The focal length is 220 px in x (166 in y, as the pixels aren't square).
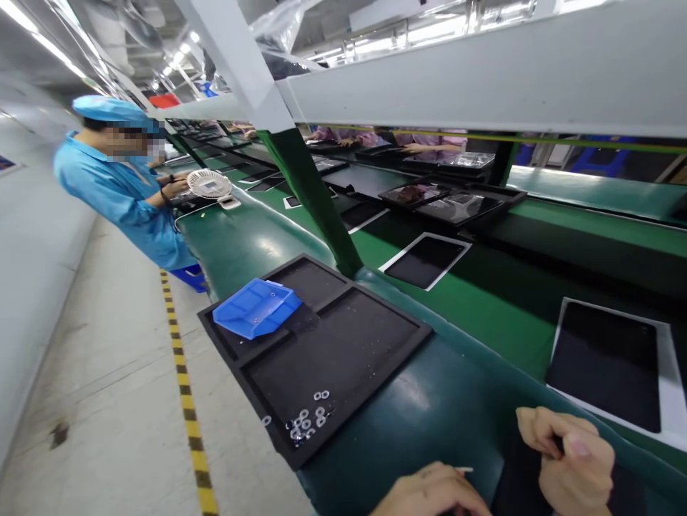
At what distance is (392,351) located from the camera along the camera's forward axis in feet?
1.271

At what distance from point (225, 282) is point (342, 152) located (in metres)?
1.523

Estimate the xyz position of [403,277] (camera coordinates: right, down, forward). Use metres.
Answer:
(0.147, 0.064, 0.528)

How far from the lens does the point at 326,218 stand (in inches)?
16.59

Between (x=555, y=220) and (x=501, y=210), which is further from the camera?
(x=501, y=210)

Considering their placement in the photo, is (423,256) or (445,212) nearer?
(423,256)

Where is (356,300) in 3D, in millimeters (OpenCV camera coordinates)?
(32, 124, 500)

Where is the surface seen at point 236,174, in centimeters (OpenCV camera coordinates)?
(-69.8, -74.7, 167.7)

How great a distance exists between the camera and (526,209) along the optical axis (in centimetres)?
58.1

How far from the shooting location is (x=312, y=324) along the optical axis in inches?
19.24

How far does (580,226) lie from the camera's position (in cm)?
47.3

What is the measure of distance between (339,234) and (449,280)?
28.4 cm

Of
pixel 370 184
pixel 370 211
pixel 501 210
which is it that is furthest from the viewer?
pixel 370 184

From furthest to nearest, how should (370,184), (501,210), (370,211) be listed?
(370,184) > (370,211) > (501,210)

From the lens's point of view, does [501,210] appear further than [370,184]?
No

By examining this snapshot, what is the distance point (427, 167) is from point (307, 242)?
25.76 inches

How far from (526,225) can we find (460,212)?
0.615 feet

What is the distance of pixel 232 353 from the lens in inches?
18.83

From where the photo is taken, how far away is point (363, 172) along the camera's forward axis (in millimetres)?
1245

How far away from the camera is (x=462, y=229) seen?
0.600 meters

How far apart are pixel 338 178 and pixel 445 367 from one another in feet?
4.201

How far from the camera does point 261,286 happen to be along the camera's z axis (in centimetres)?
58.1

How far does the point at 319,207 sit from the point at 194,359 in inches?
62.87
